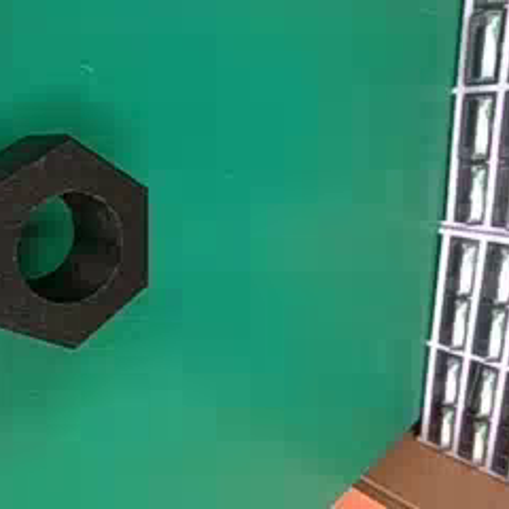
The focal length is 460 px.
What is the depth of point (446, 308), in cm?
59.6
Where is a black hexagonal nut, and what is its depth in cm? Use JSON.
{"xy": [58, 306], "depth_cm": 20.7}
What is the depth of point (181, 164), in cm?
30.1
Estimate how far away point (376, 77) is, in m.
0.431
